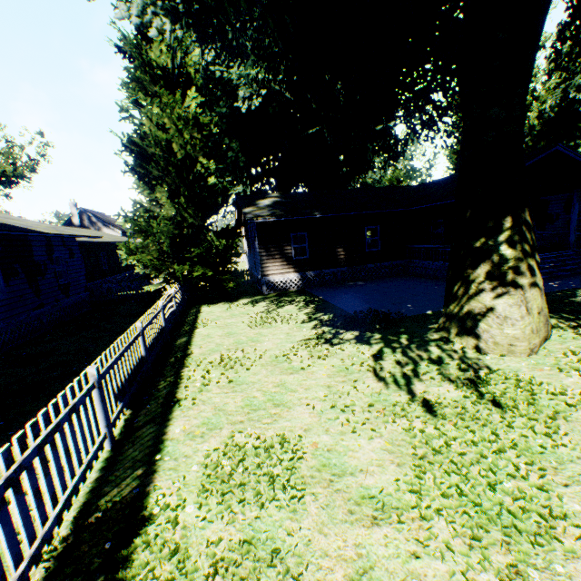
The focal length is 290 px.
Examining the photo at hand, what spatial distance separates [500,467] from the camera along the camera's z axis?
12.9 ft

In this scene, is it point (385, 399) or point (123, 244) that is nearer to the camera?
point (385, 399)

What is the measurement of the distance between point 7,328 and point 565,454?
16925 millimetres

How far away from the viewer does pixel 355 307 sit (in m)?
12.9

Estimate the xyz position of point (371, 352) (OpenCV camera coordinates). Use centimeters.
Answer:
(223, 171, 798)

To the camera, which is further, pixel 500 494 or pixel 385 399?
pixel 385 399

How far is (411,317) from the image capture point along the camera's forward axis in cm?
1077

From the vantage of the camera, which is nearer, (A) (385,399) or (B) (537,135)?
(A) (385,399)

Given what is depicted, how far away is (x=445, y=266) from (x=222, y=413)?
15394 millimetres

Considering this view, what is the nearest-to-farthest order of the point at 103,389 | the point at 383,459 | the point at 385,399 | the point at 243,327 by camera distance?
the point at 383,459, the point at 103,389, the point at 385,399, the point at 243,327

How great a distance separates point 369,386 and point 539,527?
10.9ft

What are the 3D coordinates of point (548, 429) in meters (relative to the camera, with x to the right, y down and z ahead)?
(4.02, 2.17, 4.52)

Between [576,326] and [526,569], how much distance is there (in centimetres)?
844

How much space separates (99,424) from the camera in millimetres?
4863

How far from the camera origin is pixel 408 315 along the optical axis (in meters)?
11.0

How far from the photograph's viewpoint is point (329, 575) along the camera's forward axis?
2.87m

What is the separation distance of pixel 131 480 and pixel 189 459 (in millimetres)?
821

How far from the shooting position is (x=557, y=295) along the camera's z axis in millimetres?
11820

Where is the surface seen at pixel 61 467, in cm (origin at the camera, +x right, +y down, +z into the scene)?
(-294, 228, 372)

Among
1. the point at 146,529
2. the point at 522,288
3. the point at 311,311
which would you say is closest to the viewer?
the point at 146,529

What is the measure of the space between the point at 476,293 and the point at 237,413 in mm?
6733

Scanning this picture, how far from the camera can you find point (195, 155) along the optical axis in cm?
1473

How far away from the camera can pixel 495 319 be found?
721cm
